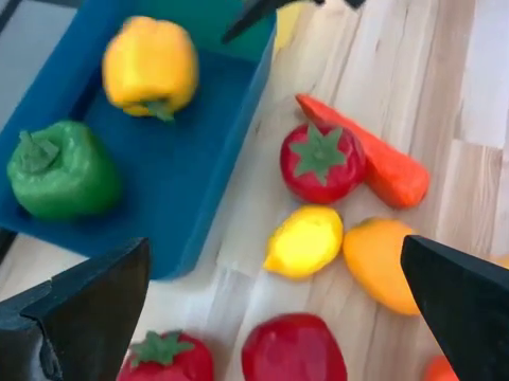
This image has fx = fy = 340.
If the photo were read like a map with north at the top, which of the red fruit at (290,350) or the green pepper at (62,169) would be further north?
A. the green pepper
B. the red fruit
A
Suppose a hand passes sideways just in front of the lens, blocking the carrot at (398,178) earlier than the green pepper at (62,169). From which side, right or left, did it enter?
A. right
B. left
A
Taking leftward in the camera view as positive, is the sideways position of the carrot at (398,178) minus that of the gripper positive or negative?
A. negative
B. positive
A
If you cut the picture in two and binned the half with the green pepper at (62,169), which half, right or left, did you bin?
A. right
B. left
B
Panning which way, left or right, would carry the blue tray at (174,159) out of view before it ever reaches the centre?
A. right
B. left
A
